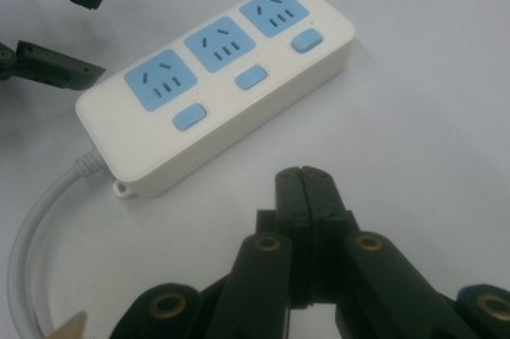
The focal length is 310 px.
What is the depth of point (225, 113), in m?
0.173
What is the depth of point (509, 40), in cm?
22.2
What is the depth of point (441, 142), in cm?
19.4
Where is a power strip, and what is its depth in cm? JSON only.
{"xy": [185, 102], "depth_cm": 17.7}
